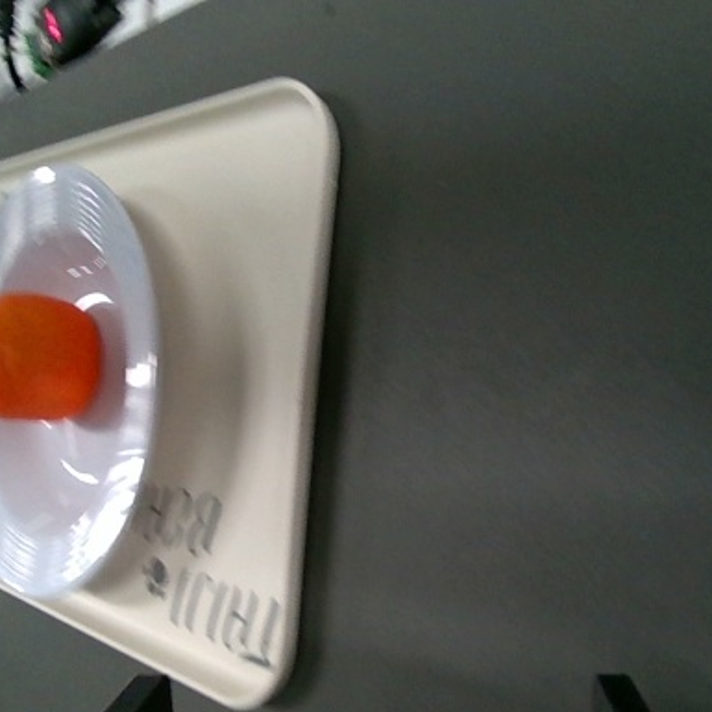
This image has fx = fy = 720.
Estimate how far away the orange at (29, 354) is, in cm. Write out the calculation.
Physical size ≈ 6.4 cm
Edge pixels: (29, 294), (29, 418)
Apparent size = 418 − 294 = 124 px
Distance = focal length × physical size / apparent size = 720 × 6.4 / 124 = 37.2 cm
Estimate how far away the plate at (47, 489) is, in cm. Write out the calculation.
Physical size ≈ 23.7 cm
Edge pixels: (41, 596), (60, 166)
Apparent size = √((60 − 41)² + (596 − 166)²) = 430 px
Distance = focal length × physical size / apparent size = 720 × 23.7 / 430 = 39.7 cm
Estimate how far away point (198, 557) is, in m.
0.34
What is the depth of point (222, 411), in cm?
32.9
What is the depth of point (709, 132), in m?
0.20
